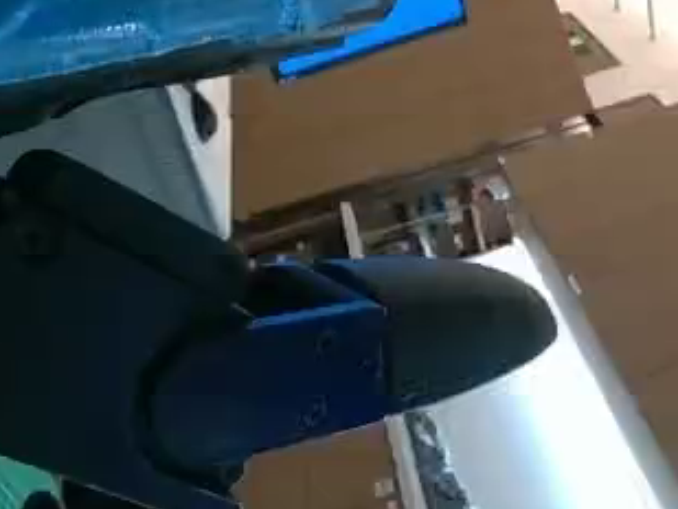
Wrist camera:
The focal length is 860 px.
Judging by eye, the spot at [323, 240] is 12.0 feet from the camera.
From the viewpoint, the spot at [617, 279] is farther than the spot at [170, 126] by approximately 5.6 feet.
The distance of the spot at [159, 119] from the spot at [323, 240] is about 8.3 feet.
Depth comparison of the spot at [159, 119] and the spot at [540, 492]: the farther is the spot at [540, 492].
Along the camera's viewing axis, the spot at [281, 224] is 13.6 feet out.
